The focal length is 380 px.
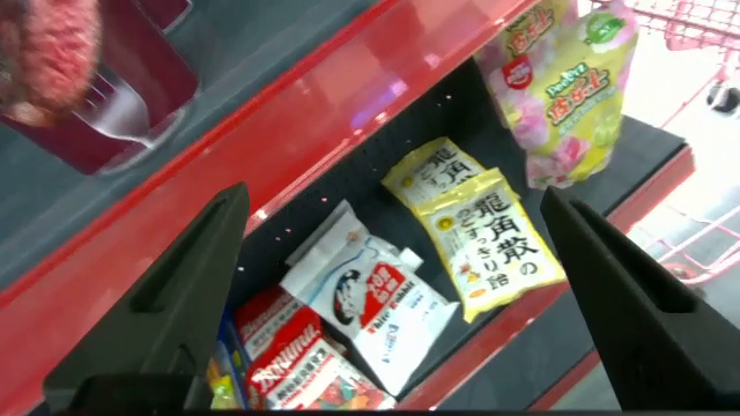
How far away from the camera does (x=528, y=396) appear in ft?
2.439

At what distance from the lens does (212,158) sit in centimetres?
14.6

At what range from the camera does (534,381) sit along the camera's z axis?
0.752 m

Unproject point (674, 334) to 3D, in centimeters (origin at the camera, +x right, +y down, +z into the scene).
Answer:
(6.0, 2.3, 7.4)

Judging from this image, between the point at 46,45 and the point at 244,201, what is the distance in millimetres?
76

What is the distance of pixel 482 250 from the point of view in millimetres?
501

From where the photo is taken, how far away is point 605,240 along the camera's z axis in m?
0.101

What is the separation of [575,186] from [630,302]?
50.5 cm

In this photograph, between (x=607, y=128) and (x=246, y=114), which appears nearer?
(x=246, y=114)

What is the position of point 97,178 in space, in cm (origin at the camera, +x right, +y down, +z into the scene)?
(-10.3, -1.5, 14.5)

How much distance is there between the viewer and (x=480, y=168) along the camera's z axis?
574 millimetres

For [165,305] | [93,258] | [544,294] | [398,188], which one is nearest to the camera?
[165,305]

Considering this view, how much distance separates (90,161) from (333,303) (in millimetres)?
397

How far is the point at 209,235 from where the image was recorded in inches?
3.96

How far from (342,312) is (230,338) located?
0.678ft

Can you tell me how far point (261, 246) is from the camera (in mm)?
602

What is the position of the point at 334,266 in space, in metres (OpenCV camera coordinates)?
(-0.048, 0.069, 0.540)

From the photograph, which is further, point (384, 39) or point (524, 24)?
point (524, 24)

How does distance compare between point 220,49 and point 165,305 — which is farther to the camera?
point 220,49

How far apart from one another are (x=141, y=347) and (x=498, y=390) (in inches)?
32.40

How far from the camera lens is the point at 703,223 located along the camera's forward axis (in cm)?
92.0

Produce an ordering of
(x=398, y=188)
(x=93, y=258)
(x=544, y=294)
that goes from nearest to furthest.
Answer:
(x=93, y=258)
(x=544, y=294)
(x=398, y=188)

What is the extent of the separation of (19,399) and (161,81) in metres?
0.130
